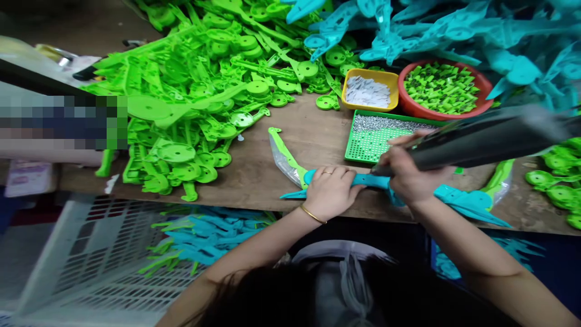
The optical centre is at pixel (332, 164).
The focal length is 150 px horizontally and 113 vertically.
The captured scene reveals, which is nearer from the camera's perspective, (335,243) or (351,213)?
(351,213)

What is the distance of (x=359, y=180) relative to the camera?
0.292 metres

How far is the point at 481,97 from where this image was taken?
305 millimetres

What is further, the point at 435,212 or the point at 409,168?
the point at 435,212

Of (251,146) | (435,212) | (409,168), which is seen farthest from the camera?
(251,146)

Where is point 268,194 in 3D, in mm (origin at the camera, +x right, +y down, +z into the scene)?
(-133, 84, 305)

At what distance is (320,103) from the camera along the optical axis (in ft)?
1.129

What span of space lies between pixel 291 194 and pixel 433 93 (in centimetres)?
41.4

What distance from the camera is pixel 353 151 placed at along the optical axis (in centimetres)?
32.1

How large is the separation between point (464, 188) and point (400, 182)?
0.911ft

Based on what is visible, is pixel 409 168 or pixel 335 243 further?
pixel 335 243

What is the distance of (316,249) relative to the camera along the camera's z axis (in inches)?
13.69

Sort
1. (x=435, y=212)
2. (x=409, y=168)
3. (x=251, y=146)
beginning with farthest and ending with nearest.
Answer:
(x=251, y=146), (x=435, y=212), (x=409, y=168)

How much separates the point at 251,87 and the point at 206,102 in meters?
0.100

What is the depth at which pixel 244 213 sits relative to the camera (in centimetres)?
71.3

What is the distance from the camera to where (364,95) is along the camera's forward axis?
324 millimetres

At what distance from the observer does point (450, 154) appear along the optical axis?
0.125m

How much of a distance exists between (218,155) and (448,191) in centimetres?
48.5

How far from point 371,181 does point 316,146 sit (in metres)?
0.156

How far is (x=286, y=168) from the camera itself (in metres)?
0.293

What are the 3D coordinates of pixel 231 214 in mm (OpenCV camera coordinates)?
(-514, 344, 748)

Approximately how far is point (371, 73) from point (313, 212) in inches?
15.45

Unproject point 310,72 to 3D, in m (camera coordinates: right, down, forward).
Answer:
(-0.047, -0.261, 0.319)
